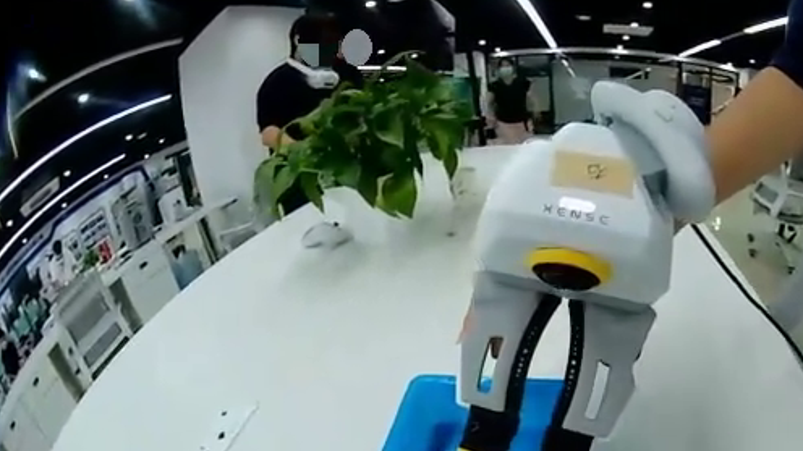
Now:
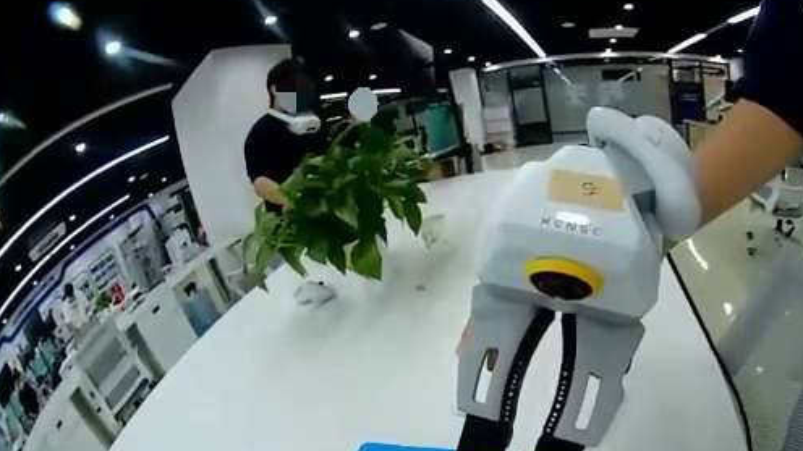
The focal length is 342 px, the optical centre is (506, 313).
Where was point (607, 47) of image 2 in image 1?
[619, 44]
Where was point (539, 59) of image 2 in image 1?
[550, 49]
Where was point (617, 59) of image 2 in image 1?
[627, 56]
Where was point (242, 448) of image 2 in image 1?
[234, 396]
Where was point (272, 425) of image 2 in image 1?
[275, 369]
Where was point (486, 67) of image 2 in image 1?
[495, 52]
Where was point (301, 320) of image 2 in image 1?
[309, 264]
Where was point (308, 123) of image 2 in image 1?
[326, 78]
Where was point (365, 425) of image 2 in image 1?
[399, 367]
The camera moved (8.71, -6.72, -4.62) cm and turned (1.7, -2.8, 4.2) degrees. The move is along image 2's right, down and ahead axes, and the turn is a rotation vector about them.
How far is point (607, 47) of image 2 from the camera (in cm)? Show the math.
Same point in image 1: (619, 44)
Lens distortion: too large to triangulate
Depth ≈ 454.3 cm
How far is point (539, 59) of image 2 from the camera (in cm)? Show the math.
Same point in image 1: (550, 49)
Lens distortion: too large to triangulate
Depth ≈ 498.7 cm
